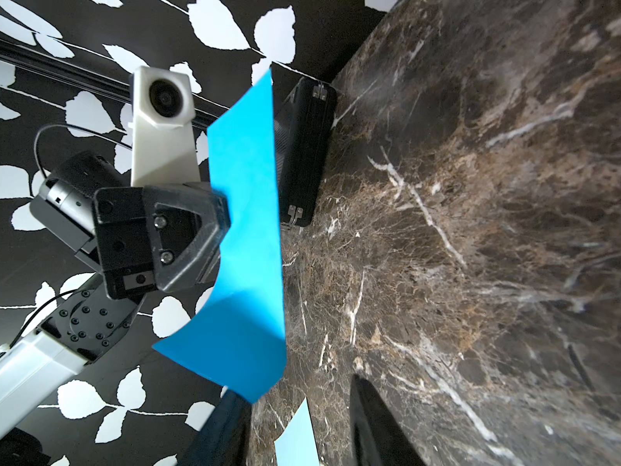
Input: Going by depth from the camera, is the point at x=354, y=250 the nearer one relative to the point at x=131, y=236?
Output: No.
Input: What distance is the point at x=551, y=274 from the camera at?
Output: ~13.4 centimeters.
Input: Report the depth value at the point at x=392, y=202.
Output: ~25.1 centimeters.
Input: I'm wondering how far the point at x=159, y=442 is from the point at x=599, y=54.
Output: ~93.4 centimeters.
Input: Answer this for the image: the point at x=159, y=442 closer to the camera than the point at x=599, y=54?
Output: No.
